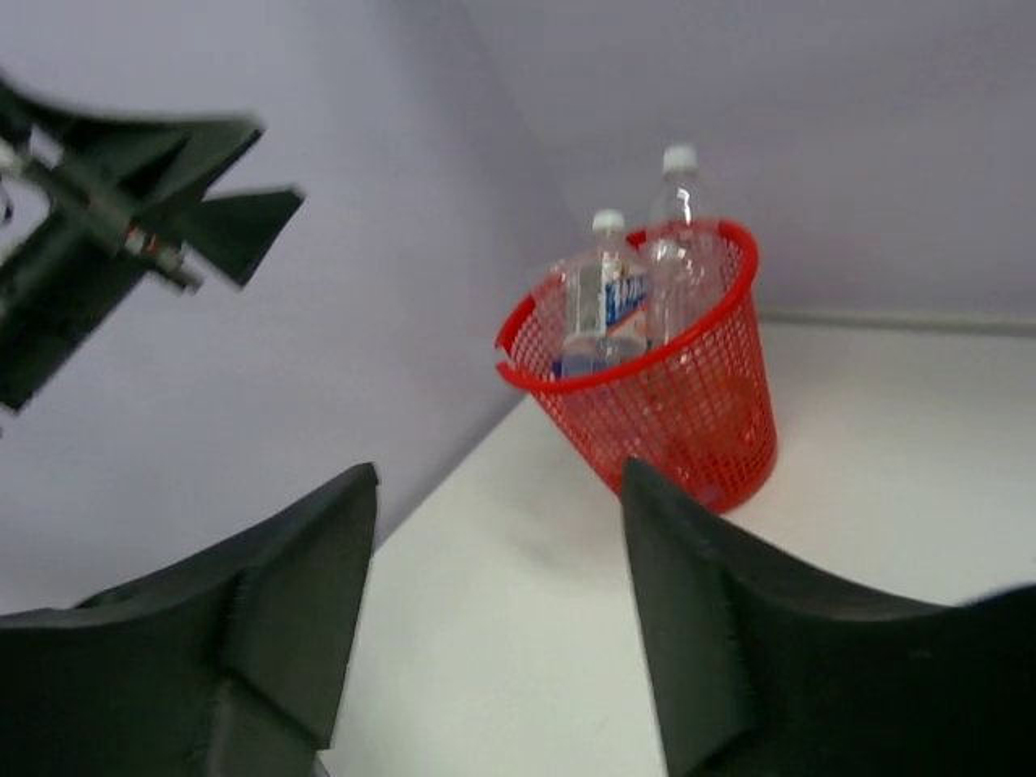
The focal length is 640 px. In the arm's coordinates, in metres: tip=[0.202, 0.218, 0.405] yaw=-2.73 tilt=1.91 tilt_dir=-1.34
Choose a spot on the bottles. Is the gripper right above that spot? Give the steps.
Bottles: pixel (607, 300)
Where the gripper would land: below the picture
Offset right in the picture ≈ 0.021 m
Offset up in the picture ≈ 0.410 m
Picture right, in the arm's axes = (cos(yaw), sin(yaw)) = (cos(-2.73), sin(-2.73)) = (-0.916, -0.400)
Picture up, in the arm's axes = (-sin(yaw), cos(yaw)) = (0.400, -0.916)
Move = offset right × picture right + offset up × picture up = 0.021 × (-0.916, -0.400) + 0.410 × (0.400, -0.916) = (0.145, -0.384) m
New position = tip + move = (0.202, 0.218) + (0.145, -0.384) = (0.347, -0.166) m
Length of the move = √(0.145² + (-0.384)²) = 0.410 m
Lined up (within 0.02 m)? 0.410 ≥ 0.02, so no
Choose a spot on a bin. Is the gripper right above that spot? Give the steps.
Bin: pixel (688, 397)
Where the gripper would land: below the picture
Offset right in the picture ≈ 0.048 m
Offset up in the picture ≈ 0.326 m
Picture right, in the arm's axes = (cos(yaw), sin(yaw)) = (cos(-2.73), sin(-2.73)) = (-0.916, -0.400)
Picture up, in the arm's axes = (-sin(yaw), cos(yaw)) = (0.400, -0.916)
Move = offset right × picture right + offset up × picture up = 0.048 × (-0.916, -0.400) + 0.326 × (0.400, -0.916) = (0.086, -0.318) m
New position = tip + move = (0.202, 0.218) + (0.086, -0.318) = (0.288, -0.100) m
Length of the move = √(0.086² + (-0.318)²) = 0.329 m
Lined up (within 0.02 m)? 0.329 ≥ 0.02, so no
